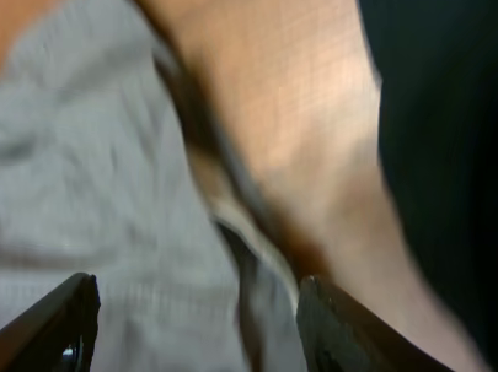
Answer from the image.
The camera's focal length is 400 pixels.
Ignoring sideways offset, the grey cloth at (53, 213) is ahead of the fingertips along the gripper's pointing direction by 12.4 cm.
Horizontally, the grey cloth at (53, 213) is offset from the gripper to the left.
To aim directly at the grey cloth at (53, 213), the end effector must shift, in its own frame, down.
